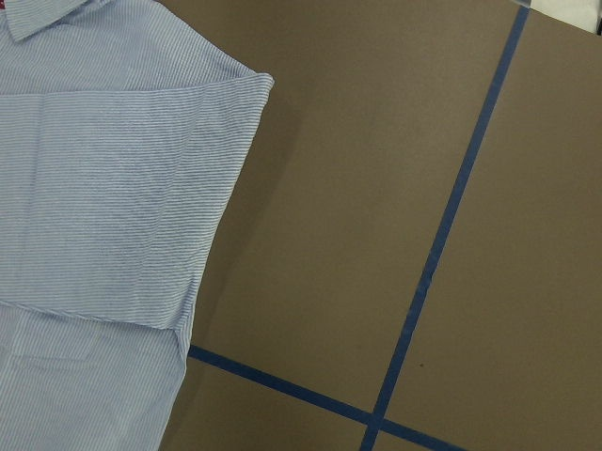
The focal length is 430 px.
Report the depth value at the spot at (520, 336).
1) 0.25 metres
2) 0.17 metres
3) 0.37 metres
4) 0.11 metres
3)
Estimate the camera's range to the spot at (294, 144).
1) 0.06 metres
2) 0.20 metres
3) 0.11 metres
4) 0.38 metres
4)
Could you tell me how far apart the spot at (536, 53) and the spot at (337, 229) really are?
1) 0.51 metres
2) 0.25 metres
2)
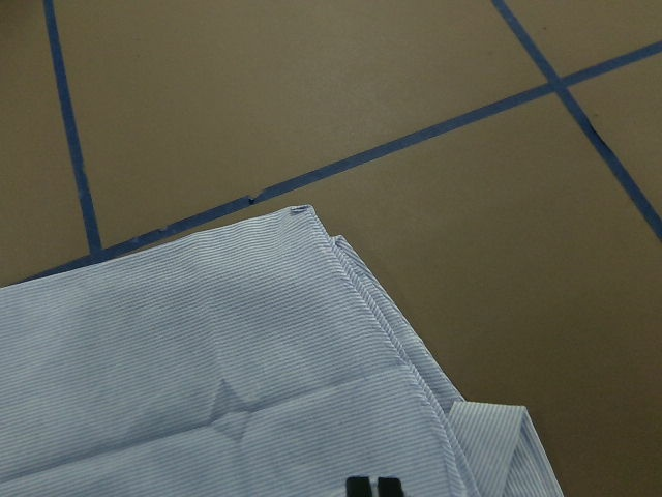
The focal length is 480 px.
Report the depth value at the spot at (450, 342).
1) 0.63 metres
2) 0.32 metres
2)
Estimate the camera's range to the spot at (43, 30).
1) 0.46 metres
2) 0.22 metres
1)
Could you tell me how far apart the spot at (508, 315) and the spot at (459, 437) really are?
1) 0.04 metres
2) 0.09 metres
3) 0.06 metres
2)
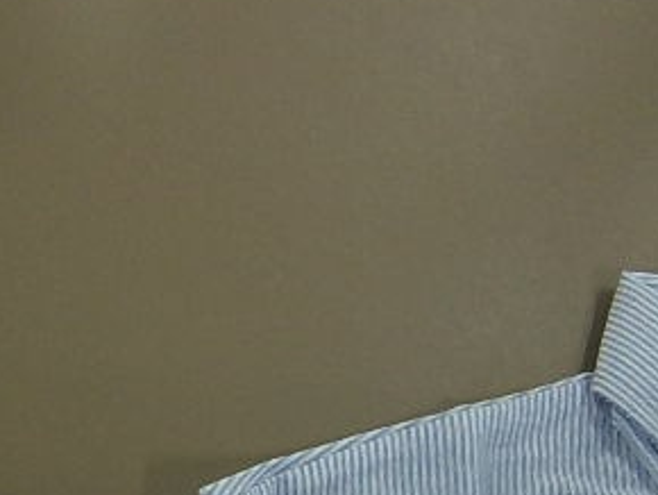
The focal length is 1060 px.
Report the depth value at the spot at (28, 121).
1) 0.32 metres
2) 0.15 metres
1)
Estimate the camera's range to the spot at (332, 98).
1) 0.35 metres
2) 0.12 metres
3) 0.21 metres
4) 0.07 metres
1)
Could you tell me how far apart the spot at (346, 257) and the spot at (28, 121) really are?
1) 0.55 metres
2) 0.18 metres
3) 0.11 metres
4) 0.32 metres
3)
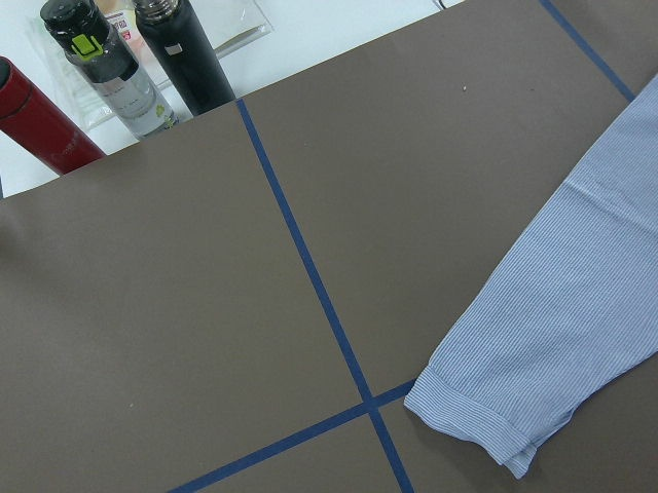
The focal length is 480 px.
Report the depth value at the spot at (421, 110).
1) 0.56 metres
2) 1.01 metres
1)
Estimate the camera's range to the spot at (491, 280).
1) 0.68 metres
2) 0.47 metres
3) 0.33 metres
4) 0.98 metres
2)
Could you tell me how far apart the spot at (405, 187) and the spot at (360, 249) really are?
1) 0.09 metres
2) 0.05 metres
1)
